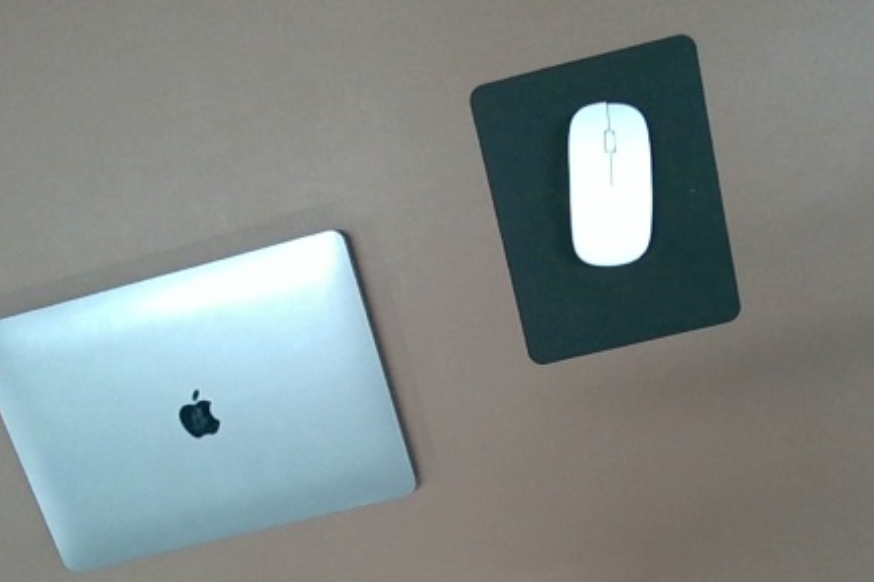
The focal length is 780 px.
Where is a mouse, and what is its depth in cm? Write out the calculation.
Position in the image: (609, 148)
Edge pixels: (610, 101), (610, 264)
Apparent size = 264 − 101 = 163 px
Physical size ≈ 11.3 cm
Depth = focal length × physical size ÷ apparent size = 780 × 11.3 ÷ 163 = 54.1 cm
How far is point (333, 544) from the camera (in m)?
0.640
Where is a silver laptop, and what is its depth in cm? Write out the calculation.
Position in the image: (202, 403)
Edge pixels: (19, 456), (379, 359)
Apparent size = √((379 − 19)² + (456 − 359)²) = 373 px
Physical size ≈ 30.3 cm
Depth = focal length × physical size ÷ apparent size = 780 × 30.3 ÷ 373 = 63.4 cm
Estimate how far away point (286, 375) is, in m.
0.601
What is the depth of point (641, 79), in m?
0.555
